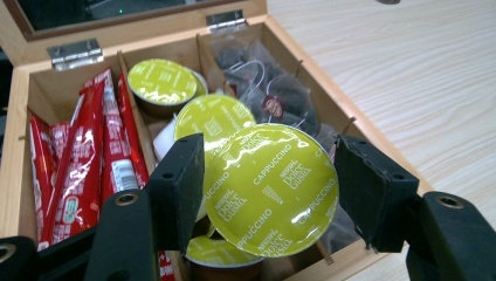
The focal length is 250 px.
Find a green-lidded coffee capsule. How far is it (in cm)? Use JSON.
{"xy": [269, 186], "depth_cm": 8.4}
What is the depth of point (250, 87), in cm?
21.0
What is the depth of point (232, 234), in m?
0.080
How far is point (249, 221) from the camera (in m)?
0.081
